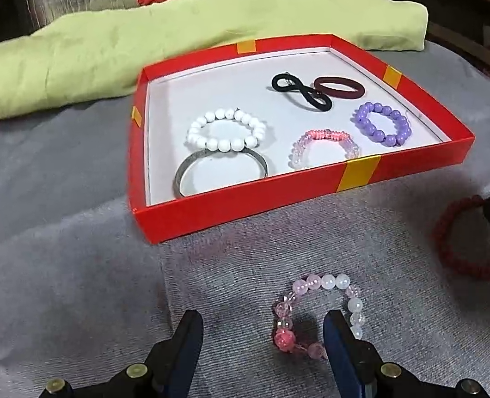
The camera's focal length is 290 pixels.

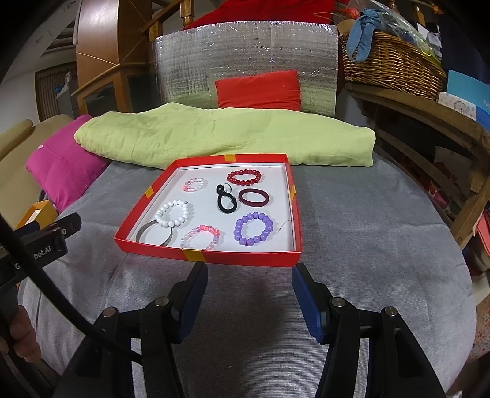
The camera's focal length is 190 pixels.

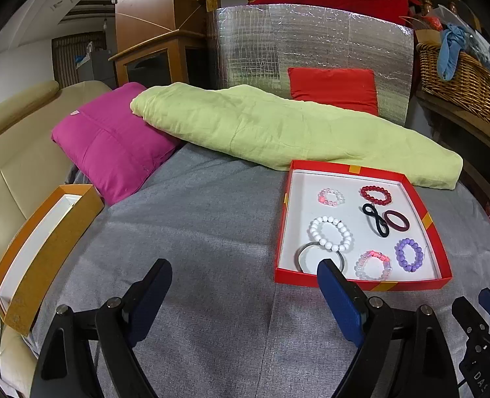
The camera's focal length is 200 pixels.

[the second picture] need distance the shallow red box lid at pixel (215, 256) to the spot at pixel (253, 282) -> 5.5 centimeters
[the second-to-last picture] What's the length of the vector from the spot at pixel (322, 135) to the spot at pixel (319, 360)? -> 44.1 centimeters
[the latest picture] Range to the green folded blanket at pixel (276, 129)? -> 40.4 centimeters
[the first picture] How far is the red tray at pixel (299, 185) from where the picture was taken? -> 16.4 centimeters
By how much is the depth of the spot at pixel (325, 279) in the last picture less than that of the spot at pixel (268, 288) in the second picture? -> 10.8 centimeters
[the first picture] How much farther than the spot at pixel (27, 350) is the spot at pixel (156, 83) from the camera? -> 21.2 centimeters
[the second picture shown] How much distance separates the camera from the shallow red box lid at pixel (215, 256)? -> 21.4 centimeters
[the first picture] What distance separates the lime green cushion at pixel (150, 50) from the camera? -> 31.8 centimeters
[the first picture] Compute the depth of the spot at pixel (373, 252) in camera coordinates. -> 14.8 centimeters
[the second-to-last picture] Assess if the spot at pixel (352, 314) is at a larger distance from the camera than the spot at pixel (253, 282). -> no
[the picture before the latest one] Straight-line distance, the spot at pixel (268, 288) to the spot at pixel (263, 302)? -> 1.8 centimeters
